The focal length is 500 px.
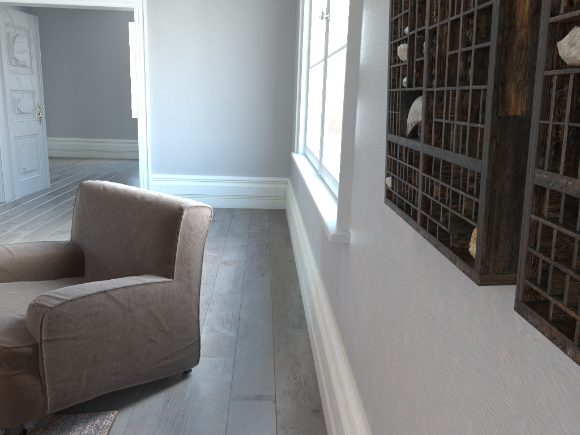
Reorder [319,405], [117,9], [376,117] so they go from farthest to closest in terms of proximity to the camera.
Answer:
[117,9], [319,405], [376,117]

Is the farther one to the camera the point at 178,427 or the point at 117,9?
the point at 117,9

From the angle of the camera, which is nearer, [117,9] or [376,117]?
[376,117]

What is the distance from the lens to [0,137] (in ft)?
17.6

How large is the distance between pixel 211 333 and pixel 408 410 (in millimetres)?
1769

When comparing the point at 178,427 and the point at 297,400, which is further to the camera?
the point at 297,400

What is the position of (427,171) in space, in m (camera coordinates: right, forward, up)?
(0.21, 0.78, 0.07)

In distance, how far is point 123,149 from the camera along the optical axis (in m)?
9.38

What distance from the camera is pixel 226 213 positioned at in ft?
17.6

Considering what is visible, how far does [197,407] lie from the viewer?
2025 mm

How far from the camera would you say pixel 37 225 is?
15.2 feet

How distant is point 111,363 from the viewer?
185 cm

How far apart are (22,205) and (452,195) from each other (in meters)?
5.67

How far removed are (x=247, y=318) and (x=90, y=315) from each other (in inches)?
47.9

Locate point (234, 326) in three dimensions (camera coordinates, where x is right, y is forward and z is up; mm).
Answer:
(-302, 2748, -614)

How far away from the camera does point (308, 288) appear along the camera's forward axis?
108 inches

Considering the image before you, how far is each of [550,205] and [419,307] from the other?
0.56 m

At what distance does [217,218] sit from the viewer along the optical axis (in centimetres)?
511

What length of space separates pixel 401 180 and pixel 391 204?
9 cm

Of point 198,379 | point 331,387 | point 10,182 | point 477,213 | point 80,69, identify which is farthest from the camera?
point 80,69

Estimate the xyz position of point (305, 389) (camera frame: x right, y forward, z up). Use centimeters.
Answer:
(7, 217, -76)

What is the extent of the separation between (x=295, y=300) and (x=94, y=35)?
774 centimetres

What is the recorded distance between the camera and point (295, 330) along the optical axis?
273 centimetres
